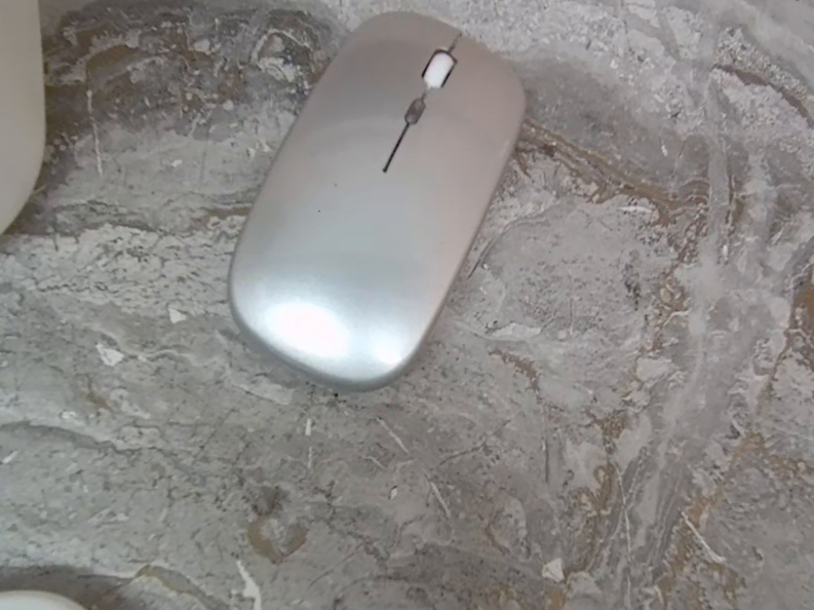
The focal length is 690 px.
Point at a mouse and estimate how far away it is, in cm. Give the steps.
Location: (396, 147)
Opposite edges: (294, 367), (455, 28)
Apparent size = sqrt((455 - 294)^2 + (367 - 28)^2) = 375 px
True size: about 10.8 cm
Distance from the camera = focal length * true size / apparent size = 690 * 10.8 / 375 = 19.9 cm
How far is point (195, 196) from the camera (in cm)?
20.1
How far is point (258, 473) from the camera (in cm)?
18.5
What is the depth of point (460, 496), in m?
0.193
